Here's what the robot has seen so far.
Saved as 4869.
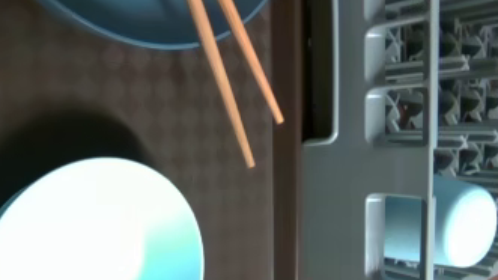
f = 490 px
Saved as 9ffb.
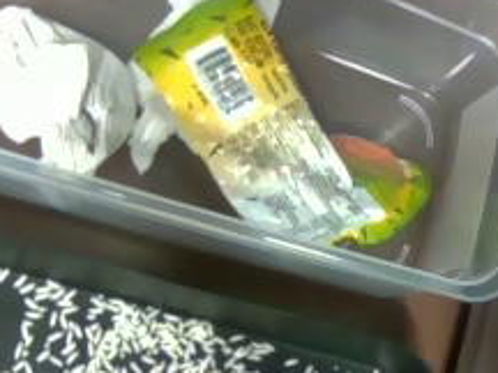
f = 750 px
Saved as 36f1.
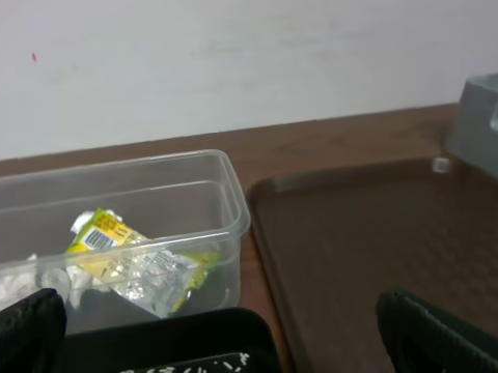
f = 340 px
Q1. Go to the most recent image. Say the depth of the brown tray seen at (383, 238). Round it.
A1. Its depth is about 0.36 m.

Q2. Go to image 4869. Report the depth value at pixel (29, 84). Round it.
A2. That's 0.24 m.

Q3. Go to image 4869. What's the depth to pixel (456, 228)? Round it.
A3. It's 0.34 m away.

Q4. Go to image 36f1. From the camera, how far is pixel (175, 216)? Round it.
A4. Around 0.36 m.

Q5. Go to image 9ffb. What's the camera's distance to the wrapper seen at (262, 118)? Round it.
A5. Estimated at 0.33 m.

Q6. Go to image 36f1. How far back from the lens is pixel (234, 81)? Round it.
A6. 0.58 m.

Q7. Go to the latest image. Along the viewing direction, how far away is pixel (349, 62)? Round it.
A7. Its depth is about 0.61 m.

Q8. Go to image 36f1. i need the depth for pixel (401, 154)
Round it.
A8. Roughly 0.52 m.

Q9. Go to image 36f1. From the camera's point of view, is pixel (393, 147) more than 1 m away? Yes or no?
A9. No.

